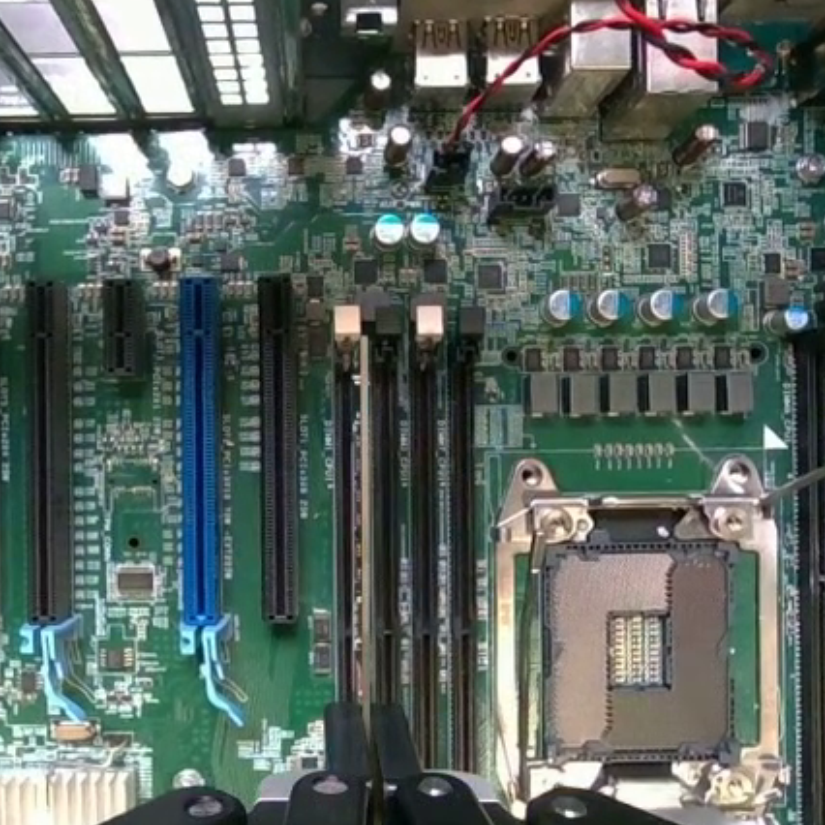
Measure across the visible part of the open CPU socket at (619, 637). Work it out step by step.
Physical size ≈ 7.7 cm
Endpoints: (495, 640), (778, 635)
Size in pixels = sqrt((778 - 495)^2 + (640 - 635)^2) = 283 px
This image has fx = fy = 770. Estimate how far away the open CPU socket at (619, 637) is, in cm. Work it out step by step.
Distance = focal length * physical size / size in pixels = 770 * 7.7 / 283 = 21.0 cm
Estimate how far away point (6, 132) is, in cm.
20.8
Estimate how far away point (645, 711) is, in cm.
20.3
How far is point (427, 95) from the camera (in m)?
0.197
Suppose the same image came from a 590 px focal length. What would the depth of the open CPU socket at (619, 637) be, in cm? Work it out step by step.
Distance = focal length * physical size / size in pixels = 590 * 7.7 / 283 = 16.1 cm
